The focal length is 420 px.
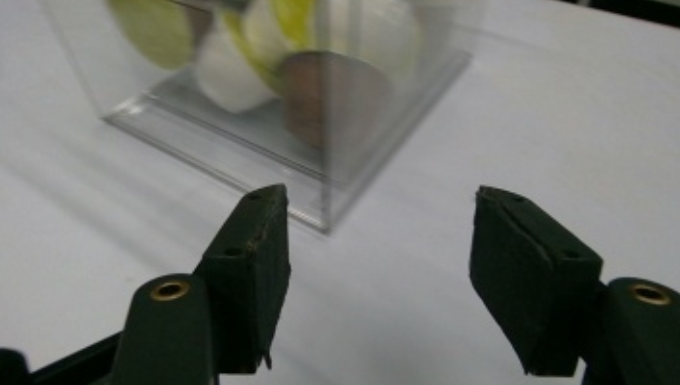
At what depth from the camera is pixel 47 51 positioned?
0.301 metres

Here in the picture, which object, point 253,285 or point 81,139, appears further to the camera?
point 81,139

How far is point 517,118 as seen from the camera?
254mm

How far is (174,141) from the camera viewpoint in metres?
0.233

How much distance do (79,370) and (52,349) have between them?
11.3 cm

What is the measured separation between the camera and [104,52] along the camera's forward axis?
0.219 m

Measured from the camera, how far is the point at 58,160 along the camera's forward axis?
0.731 feet

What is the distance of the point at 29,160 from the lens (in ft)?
0.729

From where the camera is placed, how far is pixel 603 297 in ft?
0.227

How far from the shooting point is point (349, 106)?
6.27 inches

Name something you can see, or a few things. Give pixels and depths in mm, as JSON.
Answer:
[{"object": "box", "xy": [218, 151], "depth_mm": 228}]

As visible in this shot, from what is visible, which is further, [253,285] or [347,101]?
[347,101]

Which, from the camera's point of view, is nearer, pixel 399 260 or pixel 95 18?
pixel 399 260

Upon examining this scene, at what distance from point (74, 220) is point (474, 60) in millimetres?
265

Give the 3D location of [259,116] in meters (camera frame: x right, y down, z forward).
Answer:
(-0.043, -0.040, 0.223)

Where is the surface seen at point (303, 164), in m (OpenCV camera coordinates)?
(-0.019, -0.015, 0.221)

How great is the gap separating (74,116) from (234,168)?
11.0cm

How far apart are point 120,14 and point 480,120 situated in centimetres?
20.2
